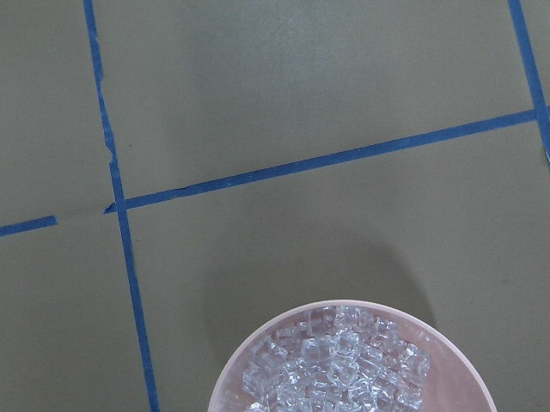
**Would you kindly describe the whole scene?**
A flat greyish-brown surface is marked with blue lines that cross to form a rough grid. At the bottom of the view, a round pale pink container holds many clear, ice-like cubes.

**Find which of the spot at pixel (5, 356) and the spot at pixel (296, 354) lies farther from the camera.**
The spot at pixel (5, 356)

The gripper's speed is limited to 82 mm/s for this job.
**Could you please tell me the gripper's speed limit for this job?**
82 mm/s

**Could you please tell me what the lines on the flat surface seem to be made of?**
Blue tape

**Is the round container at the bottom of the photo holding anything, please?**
Yes, it is.

